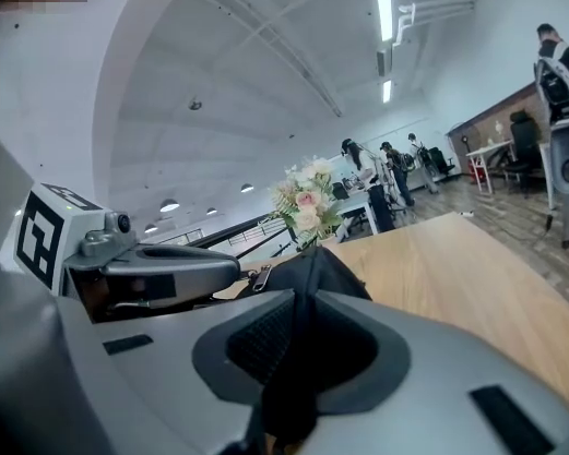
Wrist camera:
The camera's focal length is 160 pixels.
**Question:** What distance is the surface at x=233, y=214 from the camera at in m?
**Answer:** That's 6.32m.

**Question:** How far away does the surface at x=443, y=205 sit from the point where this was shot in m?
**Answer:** 2.21m, roughly.

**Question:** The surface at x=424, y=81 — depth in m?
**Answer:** About 2.47m from the camera.

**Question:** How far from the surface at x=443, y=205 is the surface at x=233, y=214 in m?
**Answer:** About 6.42m, straight-line.

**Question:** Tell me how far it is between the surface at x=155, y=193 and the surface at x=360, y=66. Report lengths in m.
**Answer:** Roughly 7.07m in a straight line.

